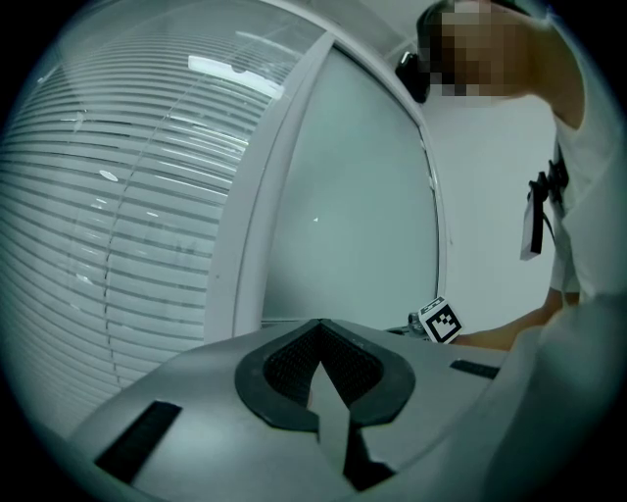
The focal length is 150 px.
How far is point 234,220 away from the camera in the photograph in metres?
0.17

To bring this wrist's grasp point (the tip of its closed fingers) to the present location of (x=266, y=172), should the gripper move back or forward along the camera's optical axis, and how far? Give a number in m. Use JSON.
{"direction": "forward", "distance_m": 0.080}

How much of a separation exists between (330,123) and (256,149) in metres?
0.32

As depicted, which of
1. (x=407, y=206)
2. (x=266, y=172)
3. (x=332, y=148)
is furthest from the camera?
(x=407, y=206)

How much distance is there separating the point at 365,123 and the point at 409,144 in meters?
0.45

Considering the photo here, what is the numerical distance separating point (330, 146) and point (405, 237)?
1.382 ft

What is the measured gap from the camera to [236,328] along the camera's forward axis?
0.520ft

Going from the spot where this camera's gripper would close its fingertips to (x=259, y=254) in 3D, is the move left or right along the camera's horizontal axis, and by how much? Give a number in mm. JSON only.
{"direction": "left", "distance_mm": 77}

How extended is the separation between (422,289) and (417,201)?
0.43 metres

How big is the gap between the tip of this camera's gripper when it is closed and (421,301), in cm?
72.3

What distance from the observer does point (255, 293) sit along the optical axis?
17.6 centimetres

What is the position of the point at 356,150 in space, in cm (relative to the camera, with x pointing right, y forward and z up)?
(13.4, 40.4, 31.3)

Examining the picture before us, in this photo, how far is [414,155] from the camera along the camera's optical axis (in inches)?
27.17

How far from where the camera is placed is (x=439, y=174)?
2.563 feet

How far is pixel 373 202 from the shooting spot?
427 millimetres

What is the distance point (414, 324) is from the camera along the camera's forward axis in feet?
0.78

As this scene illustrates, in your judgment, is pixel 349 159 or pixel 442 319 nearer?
pixel 442 319

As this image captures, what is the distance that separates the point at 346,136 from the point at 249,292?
49.1 centimetres

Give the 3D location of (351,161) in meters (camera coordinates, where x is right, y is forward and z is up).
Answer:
(0.110, 0.387, 0.259)

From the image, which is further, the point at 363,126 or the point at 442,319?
the point at 363,126

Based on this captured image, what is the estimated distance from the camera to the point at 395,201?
500 millimetres

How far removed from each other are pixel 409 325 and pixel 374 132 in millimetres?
668

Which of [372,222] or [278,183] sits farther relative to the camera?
[372,222]

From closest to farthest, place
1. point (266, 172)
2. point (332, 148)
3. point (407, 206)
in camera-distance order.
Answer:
point (266, 172) < point (332, 148) < point (407, 206)

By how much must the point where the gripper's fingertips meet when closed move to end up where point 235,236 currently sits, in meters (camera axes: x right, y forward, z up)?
(-0.103, 0.058, 0.070)

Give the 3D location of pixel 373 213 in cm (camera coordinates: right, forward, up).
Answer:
(18.3, 42.4, 11.2)

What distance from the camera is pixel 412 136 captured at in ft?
2.42
